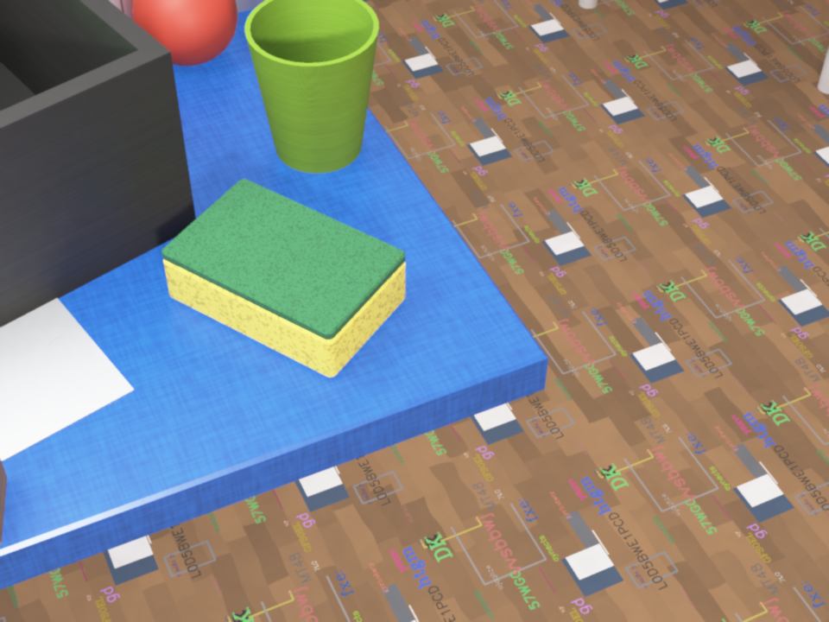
What distance separates the sponge near (286,276) from the camera?

68 cm

Given the spot at (553,4) and the cup near (319,92), return the one farther from the camera.

The spot at (553,4)

the depth at the spot at (187,24)?

82 cm

ok so the spot at (376,98) and the spot at (450,579), which one is further away from the camera in this shot

The spot at (376,98)

Identify whichever of the spot at (763,479) and the spot at (629,203) lies farther from the camera.

The spot at (629,203)

Find the depth of the spot at (332,220).

71 cm

Length of the straight line joining the spot at (553,4) and the sponge near (286,276)?

143 cm

The cup near (319,92) and the spot at (450,579): distance?

70 cm

